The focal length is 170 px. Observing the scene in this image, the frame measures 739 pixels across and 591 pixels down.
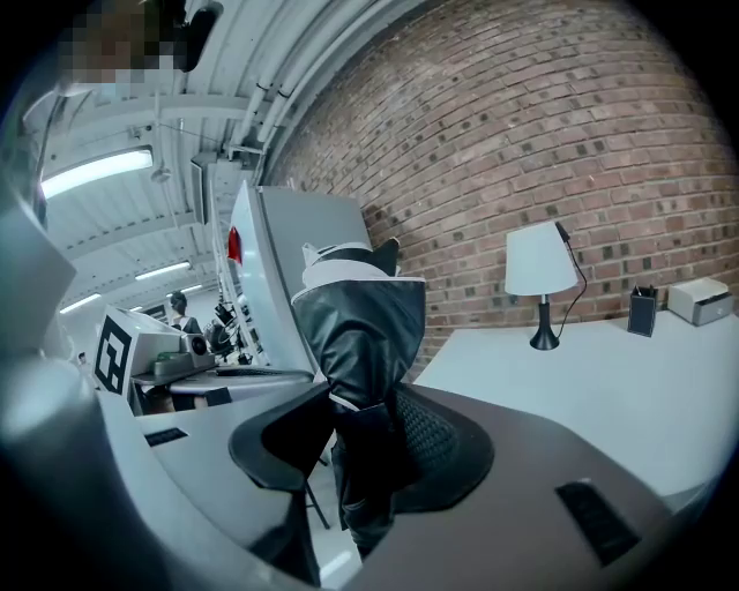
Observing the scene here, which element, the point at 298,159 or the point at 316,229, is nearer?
the point at 316,229

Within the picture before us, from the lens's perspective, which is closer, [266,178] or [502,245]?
[502,245]

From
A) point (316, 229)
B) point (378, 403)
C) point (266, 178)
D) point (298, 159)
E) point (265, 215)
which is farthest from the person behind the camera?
point (266, 178)

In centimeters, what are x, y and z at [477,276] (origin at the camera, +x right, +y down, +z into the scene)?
(43.5, -7.6, 62.5)

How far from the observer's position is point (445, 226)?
0.65 meters

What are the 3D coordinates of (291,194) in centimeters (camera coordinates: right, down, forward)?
(-28.2, -37.4, 56.4)

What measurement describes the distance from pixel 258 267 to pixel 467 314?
82.5cm

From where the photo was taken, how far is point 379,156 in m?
0.73

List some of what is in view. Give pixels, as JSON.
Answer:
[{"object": "umbrella", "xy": [363, 336]}]

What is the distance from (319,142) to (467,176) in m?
1.00

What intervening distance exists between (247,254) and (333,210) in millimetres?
388

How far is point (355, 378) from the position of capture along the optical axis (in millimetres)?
87

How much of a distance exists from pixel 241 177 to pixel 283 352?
1.88 metres

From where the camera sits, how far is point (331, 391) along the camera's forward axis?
9.1 cm

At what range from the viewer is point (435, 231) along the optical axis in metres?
0.69

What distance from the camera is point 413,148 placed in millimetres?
614

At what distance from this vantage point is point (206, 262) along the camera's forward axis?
10.188 feet

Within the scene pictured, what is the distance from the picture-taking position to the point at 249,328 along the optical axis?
2.828 feet
